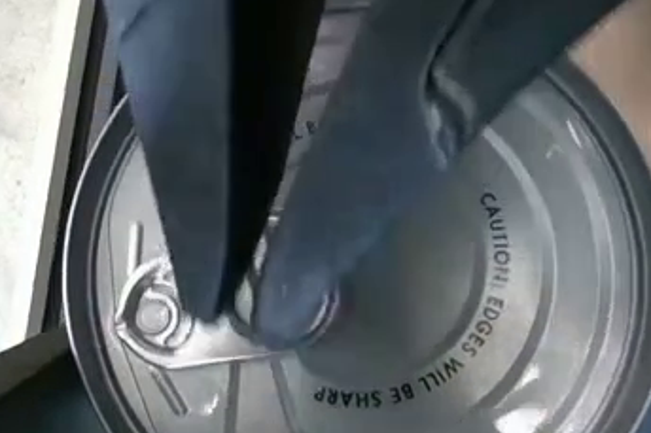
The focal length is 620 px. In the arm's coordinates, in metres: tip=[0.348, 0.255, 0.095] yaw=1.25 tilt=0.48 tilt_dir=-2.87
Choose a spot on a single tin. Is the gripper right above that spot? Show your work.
Single tin: pixel (373, 305)
Spot straight below the gripper: (357, 332)
Gap right in the image ≈ 0.007 m
Gap up in the image ≈ 0.007 m
Image right, in the arm's axes = (cos(yaw), sin(yaw)) = (cos(1.25), sin(1.25)) = (0.315, 0.949)
Image up, in the arm's axes = (-sin(yaw), cos(yaw)) = (-0.949, 0.315)
Move = gap right × image right + gap up × image up = 0.007 × (0.315, 0.949) + 0.007 × (-0.949, 0.315) = (-0.004, 0.009) m
Goal = tip + move = (0.348, 0.255) + (-0.004, 0.009) = (0.344, 0.264) m
Distance to move = √((-0.004)² + 0.009²) = 0.010 m
Lined up (within 0.02 m)? 0.010 < 0.02, so yes
